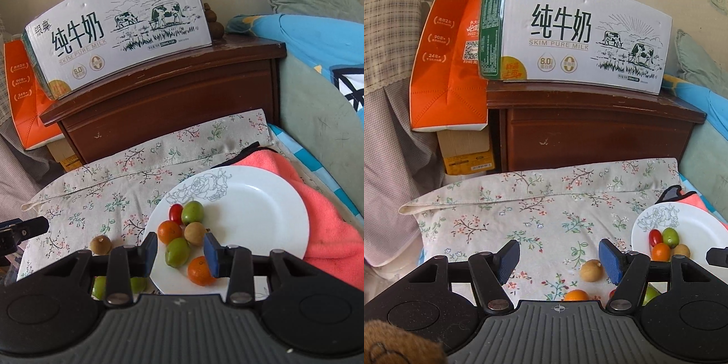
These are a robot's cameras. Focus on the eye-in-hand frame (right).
Which is more close to camera, the loose brown fruit seen at (590, 270) or the plate seen at (700, 223)?
A: the loose brown fruit
B: the plate
Answer: A: the loose brown fruit
The surface at (619, 341) — depth?
A: 4 centimeters
B: 2 centimeters
Answer: A: 4 centimeters
Check which of the surface at (480, 267) and the surface at (615, 70) is farther from the camera.
A: the surface at (615, 70)
B: the surface at (480, 267)
Answer: A: the surface at (615, 70)
